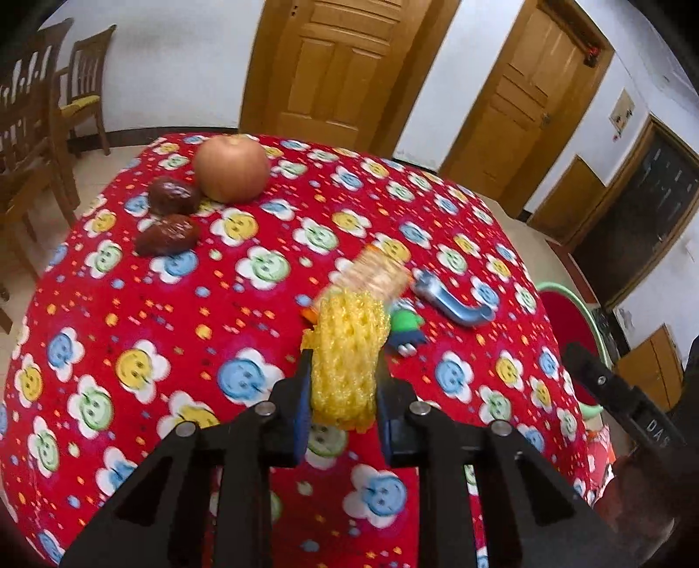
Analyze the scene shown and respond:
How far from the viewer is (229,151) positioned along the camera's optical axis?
198 mm

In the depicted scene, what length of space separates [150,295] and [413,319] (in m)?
0.190

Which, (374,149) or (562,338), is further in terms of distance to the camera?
(374,149)

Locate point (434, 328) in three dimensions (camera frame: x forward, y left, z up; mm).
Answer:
(208, -71, -32)

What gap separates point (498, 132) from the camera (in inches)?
61.90

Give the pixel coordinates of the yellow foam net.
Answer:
[347,350]

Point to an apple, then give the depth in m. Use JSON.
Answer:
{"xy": [232, 168], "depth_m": 0.202}

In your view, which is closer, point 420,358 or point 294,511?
point 294,511

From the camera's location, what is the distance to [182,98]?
3.416ft

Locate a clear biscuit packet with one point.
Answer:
(378, 273)

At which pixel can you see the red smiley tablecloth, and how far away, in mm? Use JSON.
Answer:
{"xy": [219, 306], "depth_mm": 167}

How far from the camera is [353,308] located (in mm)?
120

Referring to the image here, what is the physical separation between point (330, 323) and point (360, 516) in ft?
0.364

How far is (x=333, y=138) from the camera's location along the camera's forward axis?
1.633 metres

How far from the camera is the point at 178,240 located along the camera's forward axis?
17.0 cm

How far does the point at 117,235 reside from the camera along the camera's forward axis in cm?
17.0

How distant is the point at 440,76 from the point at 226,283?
1658 millimetres

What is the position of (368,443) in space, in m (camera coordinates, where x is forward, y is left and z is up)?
(0.138, -0.013, -0.089)

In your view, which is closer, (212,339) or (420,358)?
(212,339)

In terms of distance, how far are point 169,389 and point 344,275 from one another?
14.0cm

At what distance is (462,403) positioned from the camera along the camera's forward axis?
6.81 inches
